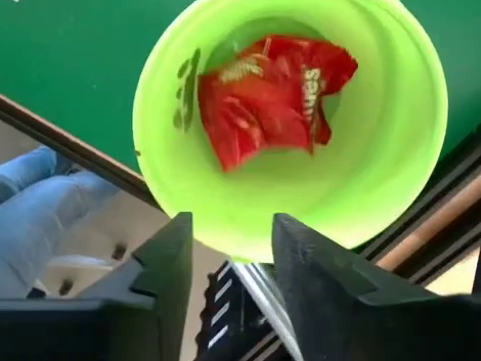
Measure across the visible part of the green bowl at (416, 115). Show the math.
Real size ≈ 14.3 cm
Edge pixels: (133, 127), (445, 127)
Size in pixels = 445 - 133 = 312 px
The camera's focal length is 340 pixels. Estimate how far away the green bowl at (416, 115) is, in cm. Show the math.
Depth = focal length × real size / size in pixels = 340 × 14.3 / 312 = 15.6 cm
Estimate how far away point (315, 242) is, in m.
0.08
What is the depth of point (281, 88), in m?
0.22
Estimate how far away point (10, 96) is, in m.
0.29
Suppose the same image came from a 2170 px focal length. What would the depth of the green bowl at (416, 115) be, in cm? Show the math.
Depth = focal length × real size / size in pixels = 2170 × 14.3 / 312 = 99.5 cm
